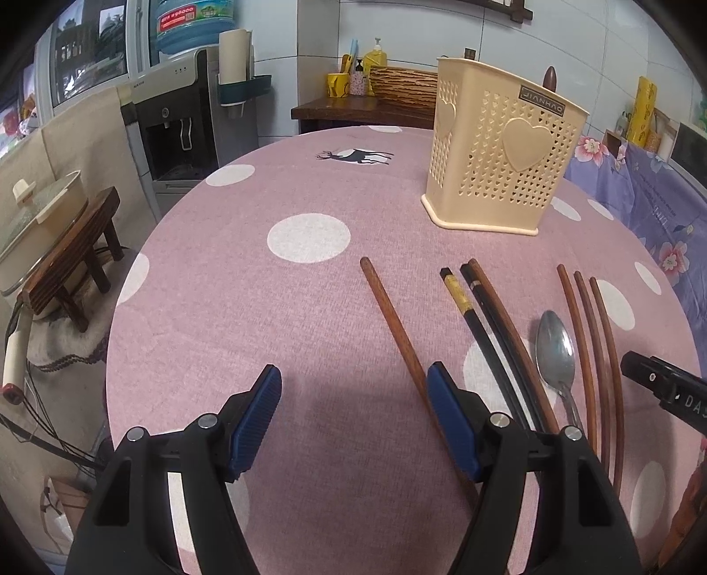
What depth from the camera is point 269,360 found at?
14.5cm

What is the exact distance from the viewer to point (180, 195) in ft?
2.369

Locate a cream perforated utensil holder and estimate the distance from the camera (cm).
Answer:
(499, 151), 17.5 cm

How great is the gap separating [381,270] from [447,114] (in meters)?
0.143

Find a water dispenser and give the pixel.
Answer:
(185, 120)

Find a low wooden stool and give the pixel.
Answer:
[68, 249]

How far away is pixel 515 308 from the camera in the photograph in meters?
0.177

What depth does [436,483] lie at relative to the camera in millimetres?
103

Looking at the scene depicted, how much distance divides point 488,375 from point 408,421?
57 mm

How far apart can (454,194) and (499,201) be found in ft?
0.161

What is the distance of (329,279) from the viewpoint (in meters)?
0.189

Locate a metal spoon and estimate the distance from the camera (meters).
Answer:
(555, 354), 0.134 meters

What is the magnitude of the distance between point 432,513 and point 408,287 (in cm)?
14.3

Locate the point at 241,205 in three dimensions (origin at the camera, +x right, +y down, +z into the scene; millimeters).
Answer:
(-117, -95, 255)

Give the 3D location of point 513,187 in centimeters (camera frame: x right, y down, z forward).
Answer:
(14.6, -10.0, 20.3)

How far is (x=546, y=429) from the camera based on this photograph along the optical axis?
11.2 centimetres

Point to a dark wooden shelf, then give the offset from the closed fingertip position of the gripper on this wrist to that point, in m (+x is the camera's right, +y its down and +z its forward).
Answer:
(353,106), offset (-0.001, -0.605, 0.540)

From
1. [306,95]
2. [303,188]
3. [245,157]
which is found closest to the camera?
[303,188]

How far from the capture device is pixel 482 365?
14.7 cm

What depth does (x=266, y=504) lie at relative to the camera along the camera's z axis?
0.094 metres

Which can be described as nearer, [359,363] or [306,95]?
[359,363]

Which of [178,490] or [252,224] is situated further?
[252,224]
